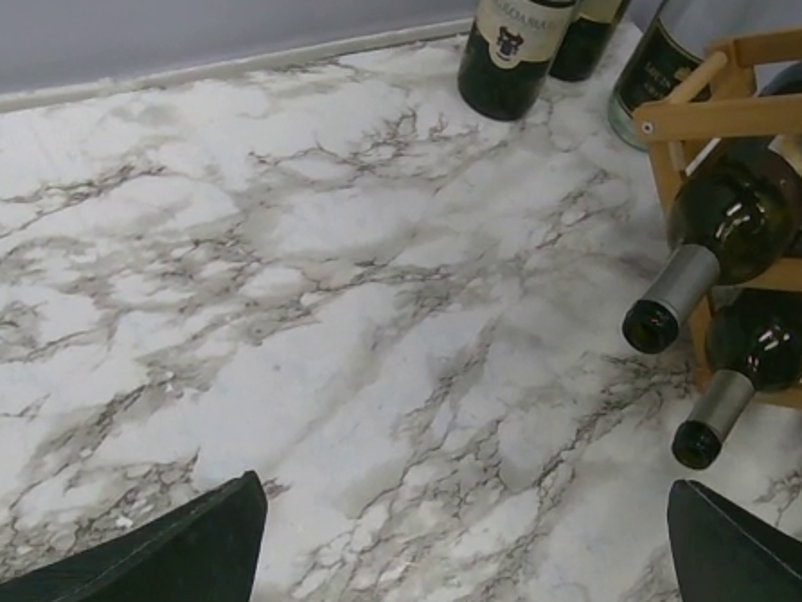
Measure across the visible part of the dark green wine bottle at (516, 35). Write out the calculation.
True span ≈ 6.9 cm
Opposite edges: (475, 21), (557, 49)
Span in the image = √((557 - 475)² + (49 - 21)²) = 87 px
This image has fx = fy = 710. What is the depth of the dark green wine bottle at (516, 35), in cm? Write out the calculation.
Depth = focal length × true span / span in the image = 710 × 6.9 / 87 = 56.3 cm
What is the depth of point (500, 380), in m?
0.513
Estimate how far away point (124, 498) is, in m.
0.399
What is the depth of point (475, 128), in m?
0.614
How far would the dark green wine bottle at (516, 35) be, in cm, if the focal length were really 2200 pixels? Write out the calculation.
Depth = focal length × true span / span in the image = 2200 × 6.9 / 87 = 174.5 cm
